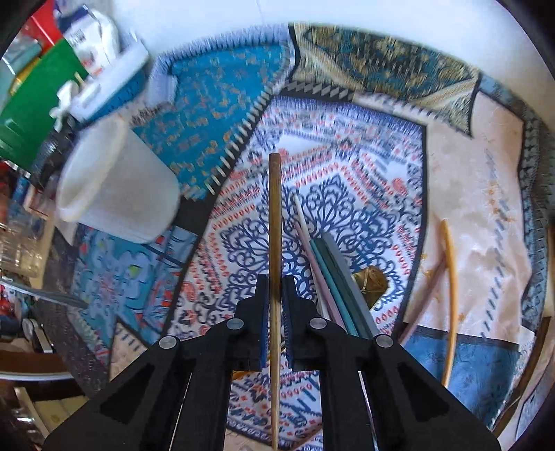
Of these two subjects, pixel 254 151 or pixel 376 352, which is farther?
pixel 254 151

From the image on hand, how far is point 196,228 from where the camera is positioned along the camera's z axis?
0.178 m

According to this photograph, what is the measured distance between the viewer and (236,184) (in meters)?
0.179

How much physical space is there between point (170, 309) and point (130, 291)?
0.057 m

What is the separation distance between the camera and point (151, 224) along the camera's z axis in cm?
16.7

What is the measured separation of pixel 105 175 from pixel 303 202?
14.5 cm

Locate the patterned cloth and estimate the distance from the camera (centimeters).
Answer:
(347, 166), 16.7 centimeters

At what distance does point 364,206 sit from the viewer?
154 millimetres

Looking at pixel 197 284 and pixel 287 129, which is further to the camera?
pixel 287 129

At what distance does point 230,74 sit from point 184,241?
24.2 cm

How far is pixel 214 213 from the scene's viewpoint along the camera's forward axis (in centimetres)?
17.8

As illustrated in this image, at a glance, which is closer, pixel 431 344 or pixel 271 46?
pixel 431 344

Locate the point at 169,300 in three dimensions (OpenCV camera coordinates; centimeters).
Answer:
(-8.7, 6.1, 16.3)

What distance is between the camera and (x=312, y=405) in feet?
0.386

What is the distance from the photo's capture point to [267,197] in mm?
173

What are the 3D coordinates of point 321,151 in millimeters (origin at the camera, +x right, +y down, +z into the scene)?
(43, -67, 175)

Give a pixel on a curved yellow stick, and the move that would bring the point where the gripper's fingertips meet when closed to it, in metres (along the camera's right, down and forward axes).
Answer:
(452, 277), offset (0.133, -0.001, -0.016)

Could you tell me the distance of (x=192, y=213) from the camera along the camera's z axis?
7.20 inches

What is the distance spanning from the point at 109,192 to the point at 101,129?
0.070 m

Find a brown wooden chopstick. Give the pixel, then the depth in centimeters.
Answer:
[274,222], 11.0 centimeters
